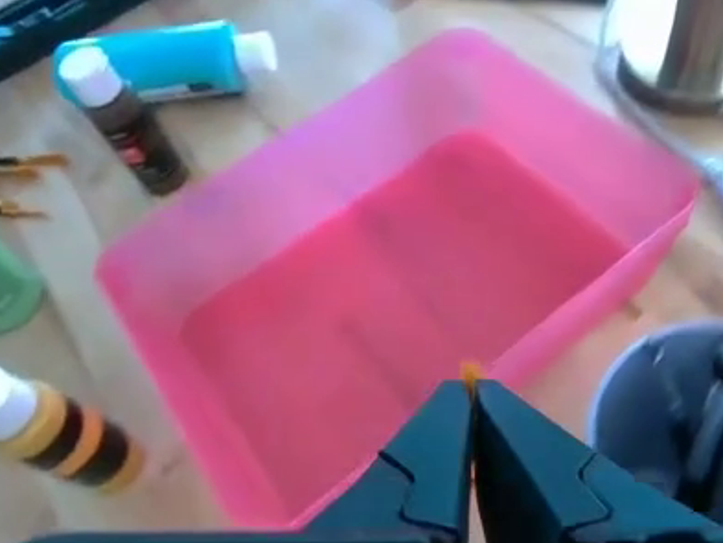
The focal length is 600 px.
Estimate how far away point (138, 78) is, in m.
0.443
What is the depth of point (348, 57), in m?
0.463
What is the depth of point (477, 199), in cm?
37.4
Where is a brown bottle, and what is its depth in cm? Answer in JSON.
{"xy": [120, 113], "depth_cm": 36.4}
